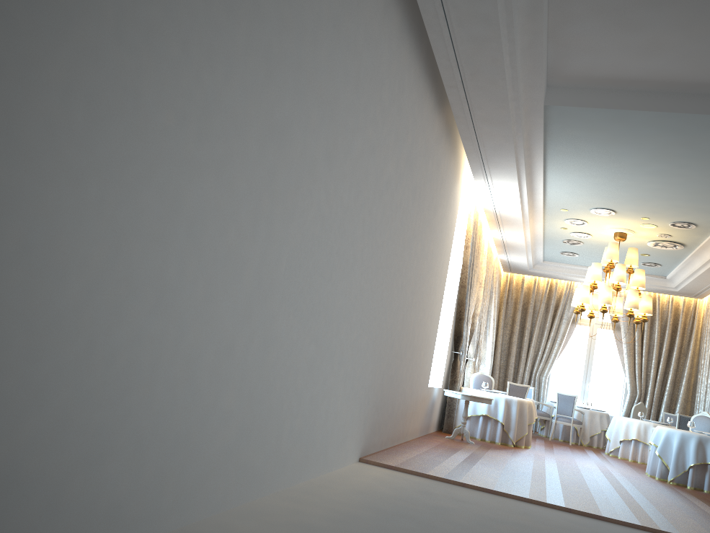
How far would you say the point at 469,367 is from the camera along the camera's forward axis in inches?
549

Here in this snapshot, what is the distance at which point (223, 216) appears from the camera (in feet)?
10.9

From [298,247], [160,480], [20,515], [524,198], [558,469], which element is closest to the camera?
[20,515]

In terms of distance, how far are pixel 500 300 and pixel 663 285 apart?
4.10 metres

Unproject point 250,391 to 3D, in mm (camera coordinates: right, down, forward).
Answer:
(-640, 768, 3913)

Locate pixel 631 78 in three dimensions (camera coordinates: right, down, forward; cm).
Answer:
(305, -207, 706)

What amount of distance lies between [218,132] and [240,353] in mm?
1287

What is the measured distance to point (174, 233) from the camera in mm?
2923

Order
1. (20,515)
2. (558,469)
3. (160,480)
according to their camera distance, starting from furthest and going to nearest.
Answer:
1. (558,469)
2. (160,480)
3. (20,515)

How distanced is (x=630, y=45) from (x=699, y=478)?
6.95 meters

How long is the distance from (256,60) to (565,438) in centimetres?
1376

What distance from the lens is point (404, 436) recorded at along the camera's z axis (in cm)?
869

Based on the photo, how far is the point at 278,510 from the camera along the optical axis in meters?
4.06

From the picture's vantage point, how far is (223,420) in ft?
11.9

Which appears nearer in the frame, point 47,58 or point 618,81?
point 47,58

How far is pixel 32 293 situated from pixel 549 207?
34.7 ft

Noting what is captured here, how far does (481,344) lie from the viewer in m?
14.2

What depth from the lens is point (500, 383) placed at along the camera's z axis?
1728 cm

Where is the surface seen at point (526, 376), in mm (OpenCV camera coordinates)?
(4518, 2885, 16807)

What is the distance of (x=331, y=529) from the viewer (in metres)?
3.86

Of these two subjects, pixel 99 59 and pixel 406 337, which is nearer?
pixel 99 59

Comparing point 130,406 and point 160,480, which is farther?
point 160,480

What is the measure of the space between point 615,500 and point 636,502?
0.36 m
